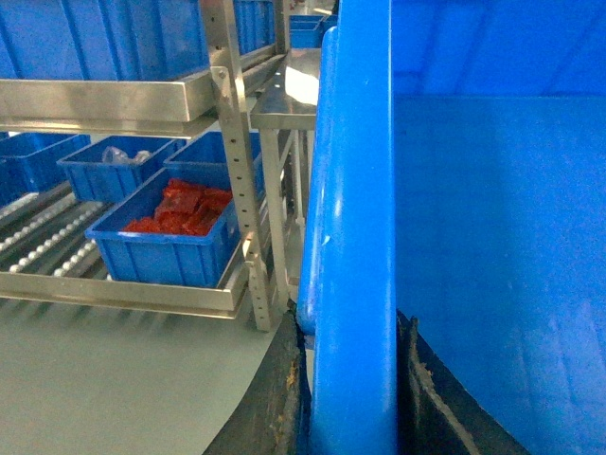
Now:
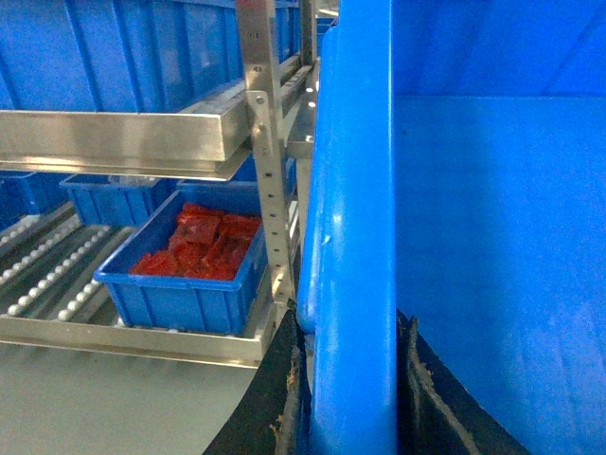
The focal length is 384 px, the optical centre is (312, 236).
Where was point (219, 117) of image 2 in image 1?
[183, 83]
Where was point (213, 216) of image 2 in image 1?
[195, 190]
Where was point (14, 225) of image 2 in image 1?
[15, 201]
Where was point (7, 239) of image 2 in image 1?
[8, 212]
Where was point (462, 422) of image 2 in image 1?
on the gripper
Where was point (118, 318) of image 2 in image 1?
[107, 274]
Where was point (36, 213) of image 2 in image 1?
[35, 191]
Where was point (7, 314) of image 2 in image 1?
[8, 271]
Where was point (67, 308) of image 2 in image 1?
[62, 267]
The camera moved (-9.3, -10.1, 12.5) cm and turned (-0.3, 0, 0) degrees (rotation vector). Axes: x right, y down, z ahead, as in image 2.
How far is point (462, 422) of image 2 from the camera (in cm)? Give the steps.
Match in image 1: it moves with the camera, so can't triangulate
Estimated depth ≈ 6.4 cm
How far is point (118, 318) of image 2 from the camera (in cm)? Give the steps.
Match in image 1: (107, 274)
Lens distortion: small
Without the rotation = (107, 274) rotated by (0.3, 0, 0) degrees = (107, 272)
Parallax in y = 272 - 318 = -46 px
Pixels from centre = 272 - 236 = 36 px
Depth = (focal length · move down - pixels from centre · move ahead) / parallax = (384 · (-10.1) - 36 · 12.5) / (-46) = (-3878.4 - 450) / (-46) = -4328.4 / (-46) = 94.1 cm
